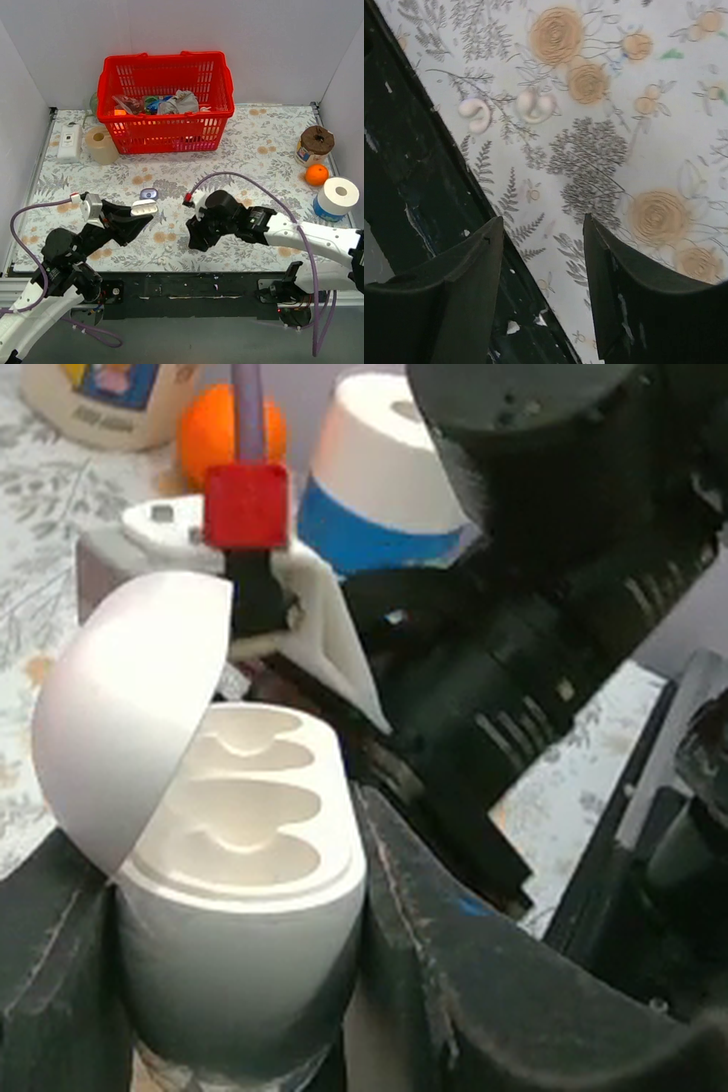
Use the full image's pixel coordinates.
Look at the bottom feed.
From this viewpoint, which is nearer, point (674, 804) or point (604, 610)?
point (604, 610)

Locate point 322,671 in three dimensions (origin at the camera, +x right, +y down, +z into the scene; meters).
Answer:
(-0.010, -0.014, 0.271)

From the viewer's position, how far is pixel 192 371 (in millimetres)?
761

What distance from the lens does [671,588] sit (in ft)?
1.045

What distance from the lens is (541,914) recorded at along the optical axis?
22.72 inches

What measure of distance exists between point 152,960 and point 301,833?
19 mm

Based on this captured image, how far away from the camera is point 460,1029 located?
0.076 meters

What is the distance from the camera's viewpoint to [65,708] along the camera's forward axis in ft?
0.336

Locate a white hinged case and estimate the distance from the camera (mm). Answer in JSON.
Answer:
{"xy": [232, 865], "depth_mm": 104}

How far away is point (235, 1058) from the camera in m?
0.104

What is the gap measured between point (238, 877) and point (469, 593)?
21.8 cm

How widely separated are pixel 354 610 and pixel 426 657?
0.023 m

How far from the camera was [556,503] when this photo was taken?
0.267m

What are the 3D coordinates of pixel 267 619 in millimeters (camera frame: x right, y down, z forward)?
(-22, -24, 252)

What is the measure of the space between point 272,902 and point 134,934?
0.044 ft

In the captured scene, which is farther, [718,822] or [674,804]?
[674,804]

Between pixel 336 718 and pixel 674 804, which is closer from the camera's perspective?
pixel 336 718

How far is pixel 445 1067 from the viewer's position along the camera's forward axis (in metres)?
0.077
